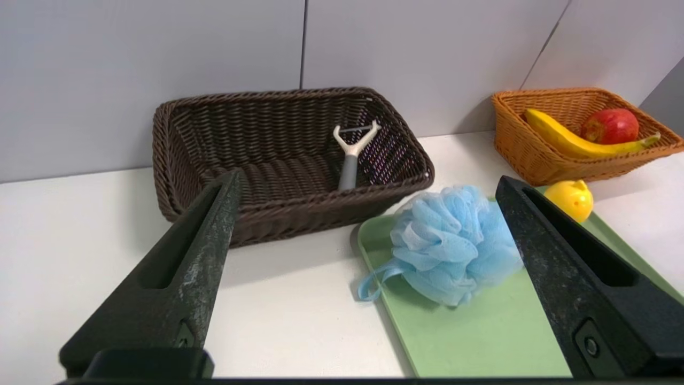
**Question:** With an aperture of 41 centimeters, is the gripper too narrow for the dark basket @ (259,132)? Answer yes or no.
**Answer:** no

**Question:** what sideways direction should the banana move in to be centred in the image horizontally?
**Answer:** left

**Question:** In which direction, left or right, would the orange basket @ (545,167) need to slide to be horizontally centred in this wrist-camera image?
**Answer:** left

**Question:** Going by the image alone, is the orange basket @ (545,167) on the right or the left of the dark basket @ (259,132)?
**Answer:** right

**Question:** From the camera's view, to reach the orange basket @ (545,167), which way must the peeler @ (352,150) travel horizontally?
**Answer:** right

